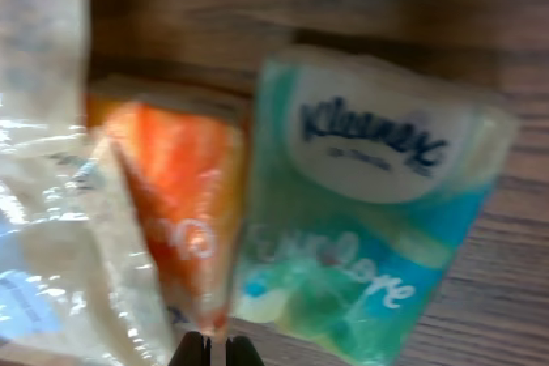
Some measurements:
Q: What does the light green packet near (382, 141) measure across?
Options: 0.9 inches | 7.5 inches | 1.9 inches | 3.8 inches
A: 1.9 inches
